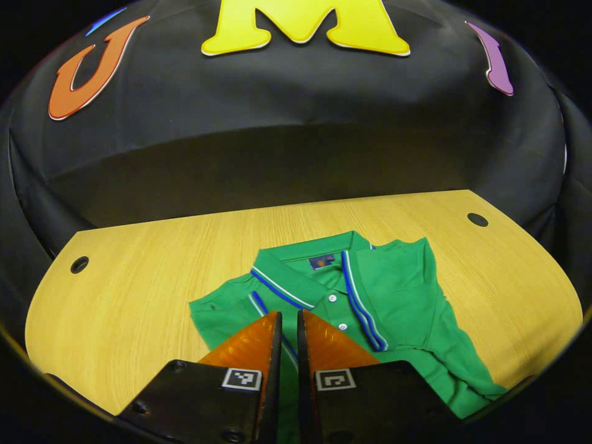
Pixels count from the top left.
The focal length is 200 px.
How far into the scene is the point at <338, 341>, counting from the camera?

roughly 91 millimetres

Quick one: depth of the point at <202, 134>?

roughly 225 millimetres

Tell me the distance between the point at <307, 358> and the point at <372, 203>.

roughly 321 millimetres

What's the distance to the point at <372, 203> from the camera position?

roughly 343 millimetres

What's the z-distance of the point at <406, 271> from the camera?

roughly 204 millimetres

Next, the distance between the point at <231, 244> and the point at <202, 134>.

roughly 186 millimetres

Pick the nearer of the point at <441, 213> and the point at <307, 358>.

the point at <307, 358>

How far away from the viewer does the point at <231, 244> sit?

roughly 281 millimetres

